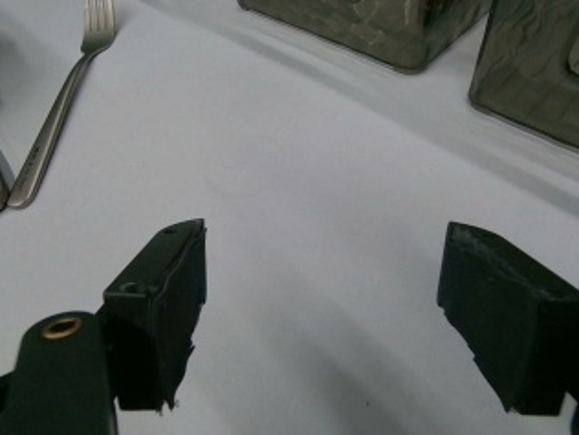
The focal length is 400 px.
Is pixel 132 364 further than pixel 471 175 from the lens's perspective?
No

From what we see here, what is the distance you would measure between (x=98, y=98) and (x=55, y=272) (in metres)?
0.121

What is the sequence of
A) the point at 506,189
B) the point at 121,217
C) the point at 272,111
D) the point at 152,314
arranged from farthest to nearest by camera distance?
1. the point at 272,111
2. the point at 121,217
3. the point at 506,189
4. the point at 152,314

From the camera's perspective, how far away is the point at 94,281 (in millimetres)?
165

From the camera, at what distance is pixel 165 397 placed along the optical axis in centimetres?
7.0

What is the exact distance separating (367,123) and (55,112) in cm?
18.1

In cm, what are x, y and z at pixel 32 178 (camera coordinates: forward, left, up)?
(20.3, 13.4, 2.0)

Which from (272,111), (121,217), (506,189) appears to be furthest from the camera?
(272,111)

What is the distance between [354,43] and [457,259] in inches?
6.64

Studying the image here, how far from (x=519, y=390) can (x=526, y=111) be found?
0.142 meters

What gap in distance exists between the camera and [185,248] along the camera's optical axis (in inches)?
3.34

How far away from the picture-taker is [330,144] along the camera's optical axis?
0.191 meters

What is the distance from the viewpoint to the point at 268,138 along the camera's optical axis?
0.199 m

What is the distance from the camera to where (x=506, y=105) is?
0.178m

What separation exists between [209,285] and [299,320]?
39 mm

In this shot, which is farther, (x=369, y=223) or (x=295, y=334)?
(x=369, y=223)

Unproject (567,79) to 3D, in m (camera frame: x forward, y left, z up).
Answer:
(0.153, -0.106, 0.053)

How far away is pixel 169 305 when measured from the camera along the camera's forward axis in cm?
7.4

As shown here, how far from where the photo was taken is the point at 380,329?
137 mm

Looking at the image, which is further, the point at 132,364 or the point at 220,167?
the point at 220,167

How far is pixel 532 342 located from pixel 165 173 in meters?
0.169

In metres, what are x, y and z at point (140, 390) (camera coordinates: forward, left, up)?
(0.069, 0.026, -0.030)

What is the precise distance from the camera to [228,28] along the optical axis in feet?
0.870
